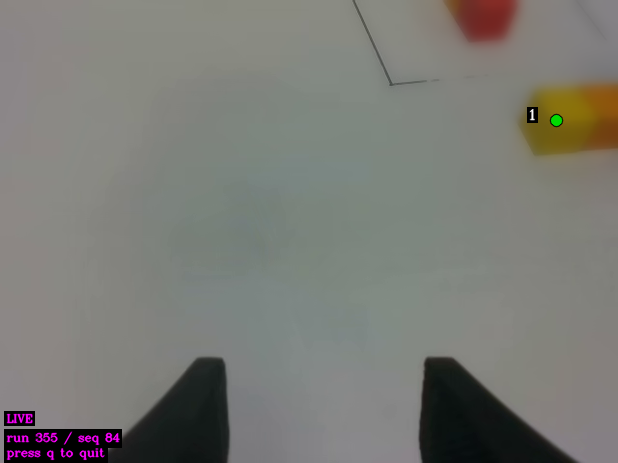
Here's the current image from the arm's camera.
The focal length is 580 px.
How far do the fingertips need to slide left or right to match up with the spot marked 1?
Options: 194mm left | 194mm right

194mm right

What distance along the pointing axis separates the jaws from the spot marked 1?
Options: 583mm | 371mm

371mm

